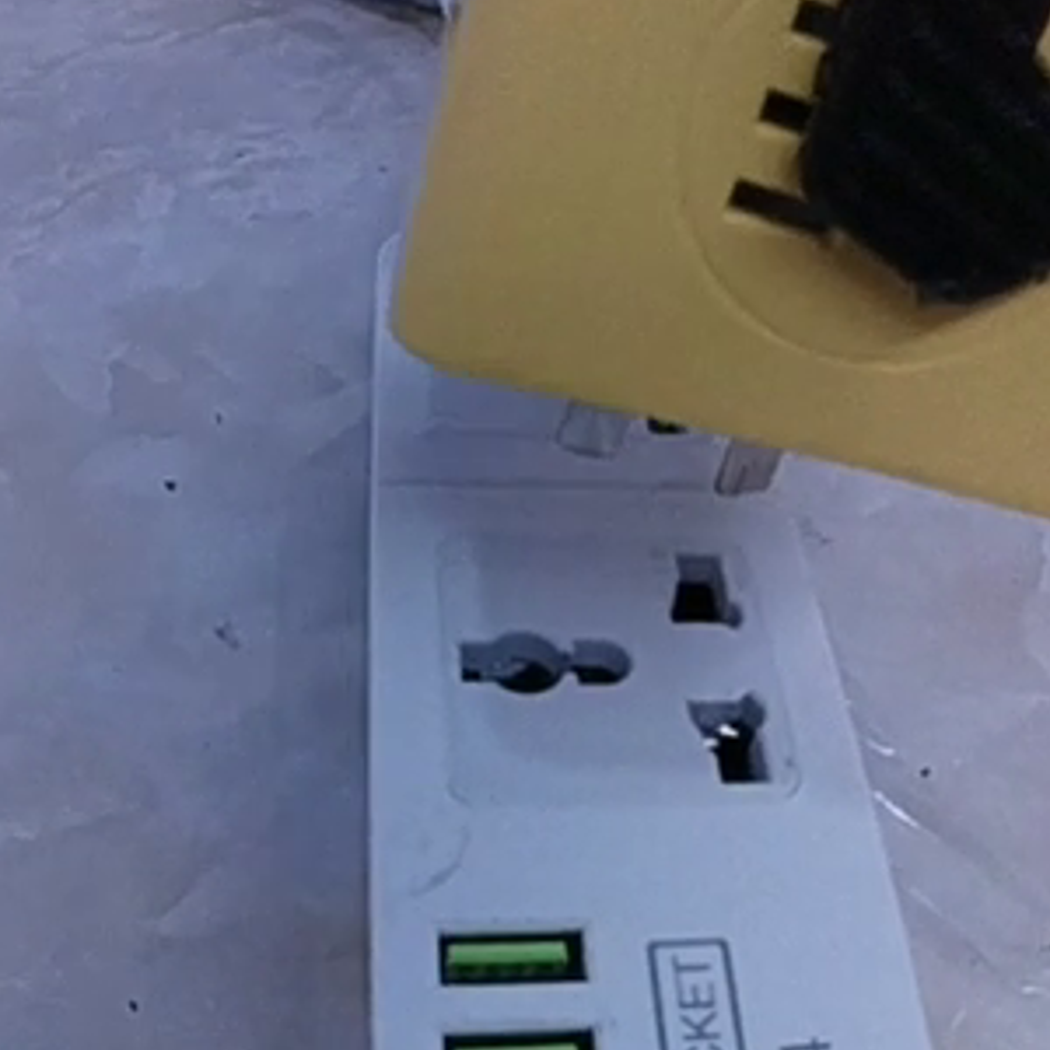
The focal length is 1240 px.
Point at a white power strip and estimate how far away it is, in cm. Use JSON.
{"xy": [624, 960], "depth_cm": 10.4}
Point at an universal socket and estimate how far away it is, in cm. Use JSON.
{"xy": [607, 663], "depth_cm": 12.8}
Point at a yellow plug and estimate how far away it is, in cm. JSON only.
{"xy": [607, 155], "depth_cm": 7.4}
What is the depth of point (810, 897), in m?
0.11
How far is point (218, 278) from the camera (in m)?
0.21
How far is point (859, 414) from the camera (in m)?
0.09
